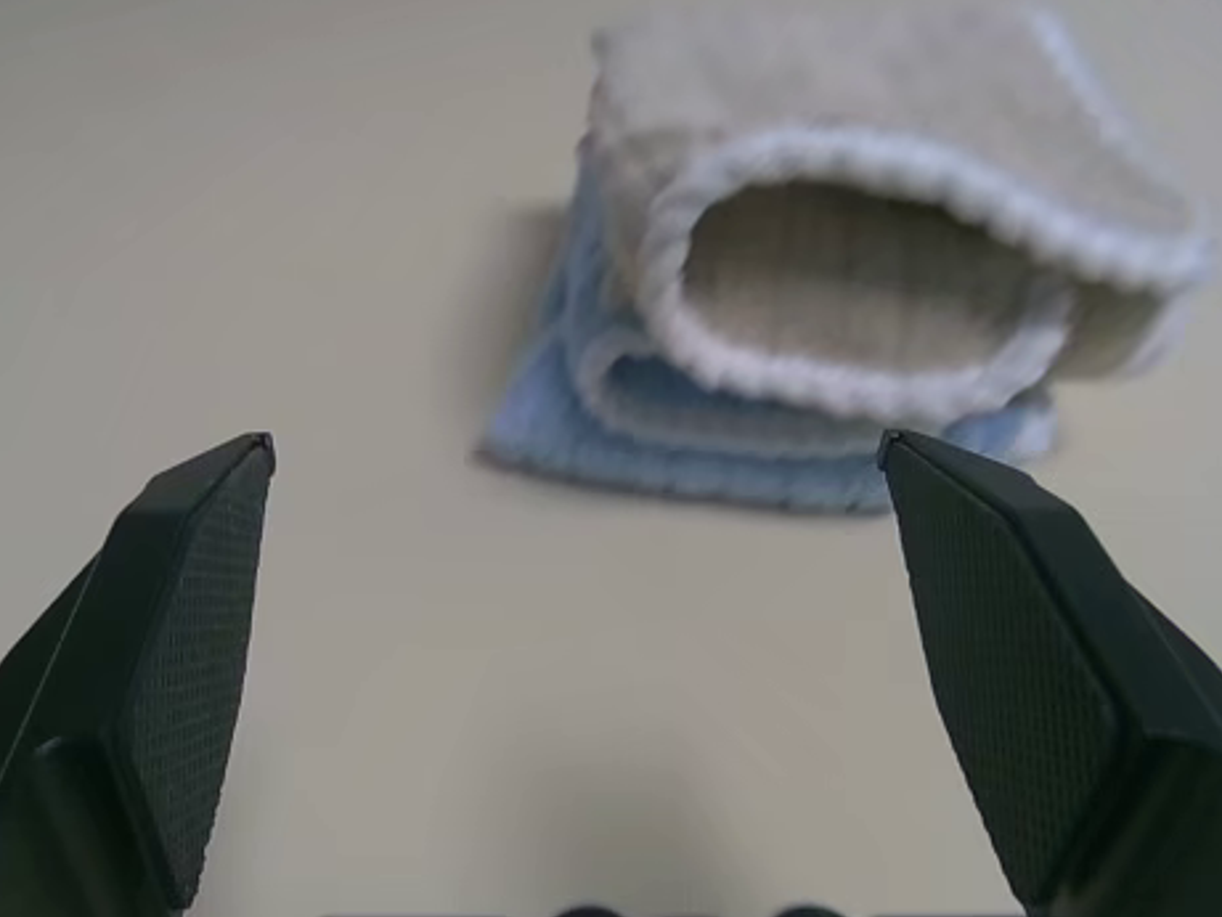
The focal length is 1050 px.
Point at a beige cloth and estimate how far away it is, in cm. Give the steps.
Position in the image: (881, 215)
Edge pixels: (608, 219), (1197, 213)
Size in pixels = √((1197 − 608)² + (219 − 213)²) = 589 px
True size ≈ 11.7 cm
Distance from the camera = focal length × true size / size in pixels = 1050 × 11.7 / 589 = 20.9 cm
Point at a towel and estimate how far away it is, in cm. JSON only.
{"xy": [597, 409], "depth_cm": 24.9}
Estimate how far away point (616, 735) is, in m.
0.20
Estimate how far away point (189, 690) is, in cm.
9.7
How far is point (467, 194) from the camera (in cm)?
41.6
